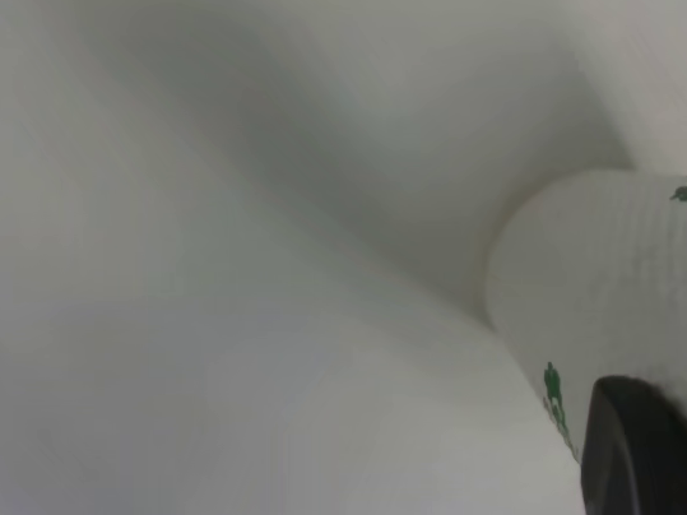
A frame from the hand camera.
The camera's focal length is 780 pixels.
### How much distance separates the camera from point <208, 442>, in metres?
0.246 metres

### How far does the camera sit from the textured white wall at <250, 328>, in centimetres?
23.7 centimetres

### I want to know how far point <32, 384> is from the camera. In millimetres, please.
234 millimetres

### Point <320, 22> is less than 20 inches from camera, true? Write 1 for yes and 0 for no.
1

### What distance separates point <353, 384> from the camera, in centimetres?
24.6 centimetres

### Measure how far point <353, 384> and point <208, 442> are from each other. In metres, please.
0.049 metres

